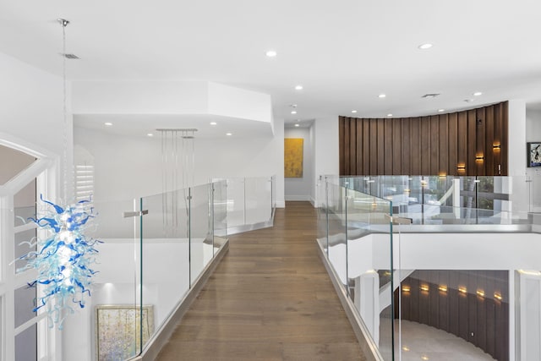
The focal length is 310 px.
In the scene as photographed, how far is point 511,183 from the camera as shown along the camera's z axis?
22.7ft

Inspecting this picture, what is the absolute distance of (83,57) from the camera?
189 inches

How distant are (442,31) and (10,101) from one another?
6.42m

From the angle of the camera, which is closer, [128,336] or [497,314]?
[128,336]

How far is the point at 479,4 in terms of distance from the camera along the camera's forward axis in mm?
3354

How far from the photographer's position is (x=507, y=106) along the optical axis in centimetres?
856

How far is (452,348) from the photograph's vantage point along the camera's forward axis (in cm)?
889

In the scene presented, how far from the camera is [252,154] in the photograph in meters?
10.8

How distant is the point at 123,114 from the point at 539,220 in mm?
8909

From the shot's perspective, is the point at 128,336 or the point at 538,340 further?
the point at 538,340

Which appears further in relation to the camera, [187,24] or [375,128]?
[375,128]

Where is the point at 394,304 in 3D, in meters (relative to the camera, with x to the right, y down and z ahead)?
(0.80, 0.80, 2.00)

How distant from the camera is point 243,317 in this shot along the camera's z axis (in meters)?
2.98

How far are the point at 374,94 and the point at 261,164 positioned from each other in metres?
4.66

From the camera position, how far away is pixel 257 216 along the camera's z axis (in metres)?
7.25

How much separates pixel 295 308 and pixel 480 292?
9.38m

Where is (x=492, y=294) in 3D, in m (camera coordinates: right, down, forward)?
(6.57, 3.38, 9.17)

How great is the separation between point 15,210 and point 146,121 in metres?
3.33

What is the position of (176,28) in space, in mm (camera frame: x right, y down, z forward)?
(-1170, -1889, 3848)

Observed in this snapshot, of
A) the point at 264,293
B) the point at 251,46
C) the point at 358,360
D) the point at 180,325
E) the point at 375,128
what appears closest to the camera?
the point at 358,360

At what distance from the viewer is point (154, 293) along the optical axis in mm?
2793

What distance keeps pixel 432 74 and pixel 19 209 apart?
23.1ft

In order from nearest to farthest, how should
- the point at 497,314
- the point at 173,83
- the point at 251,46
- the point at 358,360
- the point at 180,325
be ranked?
the point at 358,360
the point at 180,325
the point at 251,46
the point at 173,83
the point at 497,314
